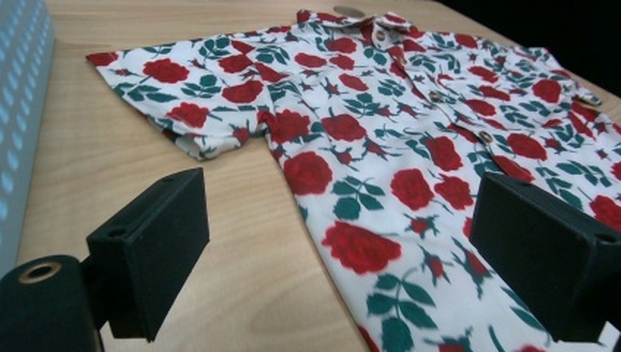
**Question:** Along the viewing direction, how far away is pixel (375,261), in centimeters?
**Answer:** 16.4 cm.

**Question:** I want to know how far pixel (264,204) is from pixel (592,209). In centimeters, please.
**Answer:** 23.4 cm.

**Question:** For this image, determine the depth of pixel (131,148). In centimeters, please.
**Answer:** 19.7 cm.

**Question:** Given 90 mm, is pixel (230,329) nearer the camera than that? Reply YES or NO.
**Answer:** NO.

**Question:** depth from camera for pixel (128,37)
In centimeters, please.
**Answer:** 30.3 cm.

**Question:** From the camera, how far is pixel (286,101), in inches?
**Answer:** 9.5 in.

